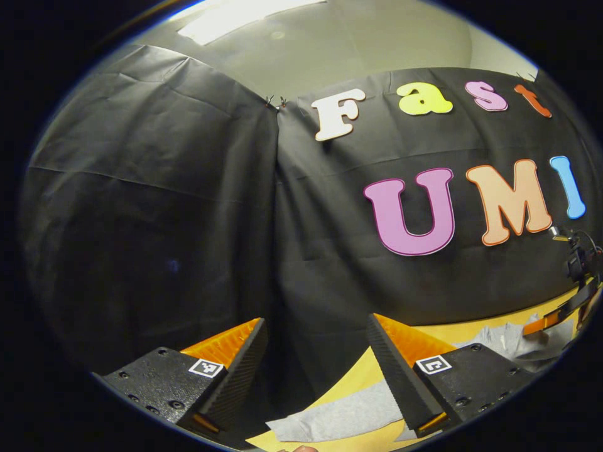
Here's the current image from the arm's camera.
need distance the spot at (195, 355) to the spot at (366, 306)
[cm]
The spot at (195, 355) and the spot at (366, 306) sit about 74.4 centimeters from each other.

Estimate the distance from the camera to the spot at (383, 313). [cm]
The estimated depth of the spot at (383, 313) from the camera is 66.5 centimeters.

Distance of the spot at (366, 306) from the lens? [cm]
The camera sees the spot at (366, 306) at a depth of 69.5 centimeters.

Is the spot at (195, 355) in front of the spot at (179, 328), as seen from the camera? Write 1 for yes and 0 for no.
1

